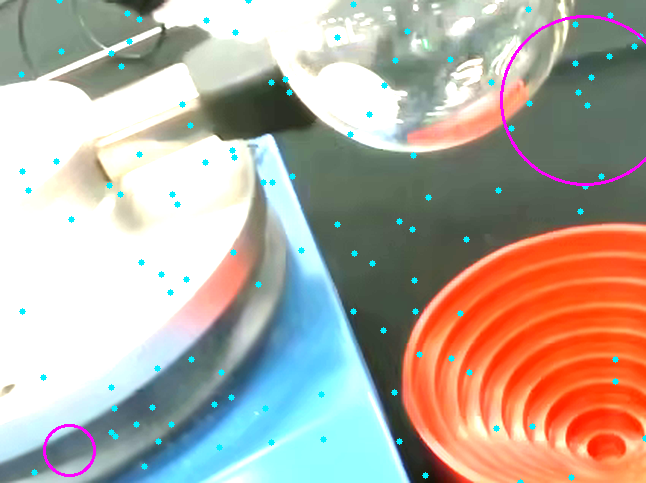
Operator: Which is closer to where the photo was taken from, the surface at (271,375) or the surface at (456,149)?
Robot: surface at (271,375)
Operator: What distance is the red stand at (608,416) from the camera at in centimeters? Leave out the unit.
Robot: 25.9
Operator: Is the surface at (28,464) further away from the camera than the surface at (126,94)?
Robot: Nope
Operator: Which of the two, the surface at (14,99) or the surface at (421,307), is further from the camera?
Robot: surface at (421,307)
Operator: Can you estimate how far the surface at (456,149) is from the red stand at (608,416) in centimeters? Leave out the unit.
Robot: 16.9
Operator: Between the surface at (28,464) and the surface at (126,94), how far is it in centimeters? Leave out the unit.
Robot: 9.9
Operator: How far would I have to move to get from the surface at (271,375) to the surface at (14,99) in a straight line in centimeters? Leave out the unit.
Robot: 10.7
